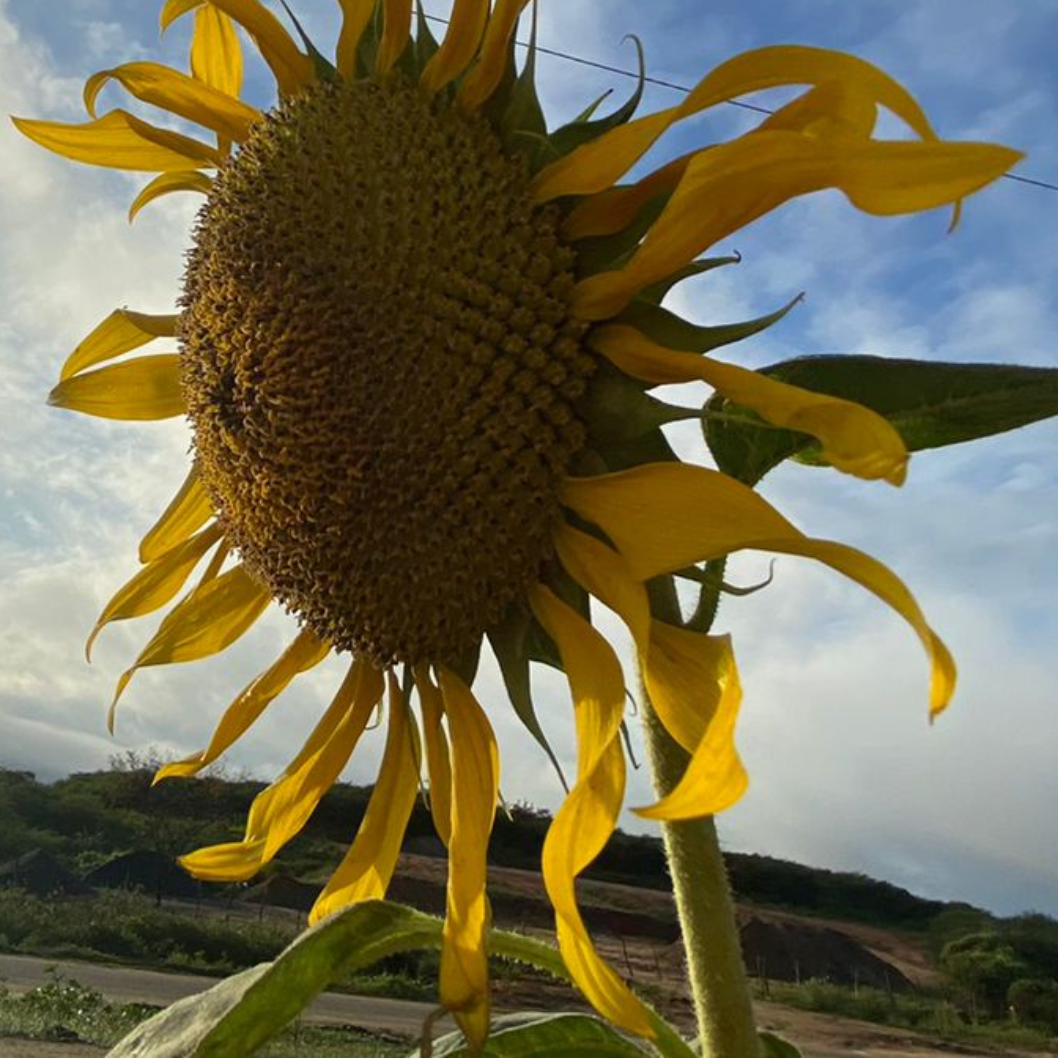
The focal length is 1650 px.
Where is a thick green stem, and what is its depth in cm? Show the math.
Location: (701, 902)
Edges: (651, 595), (731, 1054)
Size in pixels = sqrt((731 - 651)**2 + (1054 - 595)**2) = 466 px
Actual size ~ 11.2 cm
Depth = focal length * actual size / size in pixels = 1650 * 11.2 / 466 = 39.7 cm
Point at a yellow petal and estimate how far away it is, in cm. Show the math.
Location: (584, 805)
Edges: (570, 608), (610, 1021)
Size in pixels = sqrt((610 - 570)**2 + (1021 - 608)**2) = 415 px
Actual size ~ 9.8 cm
Depth = focal length * actual size / size in pixels = 1650 * 9.8 / 415 = 39.0 cm
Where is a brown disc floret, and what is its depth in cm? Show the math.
Location: (381, 369)
Edges: (356, 85), (411, 660)
Size in pixels = sqrt((411 - 356)**2 + (660 - 85)**2) = 578 px
Actual size ~ 15.7 cm
Depth = focal length * actual size / size in pixels = 1650 * 15.7 / 578 = 44.8 cm
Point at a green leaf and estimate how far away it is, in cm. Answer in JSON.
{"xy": [965, 395], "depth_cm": 36.8}
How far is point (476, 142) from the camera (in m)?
0.456
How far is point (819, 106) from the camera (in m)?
0.385
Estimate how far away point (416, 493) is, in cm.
44.3
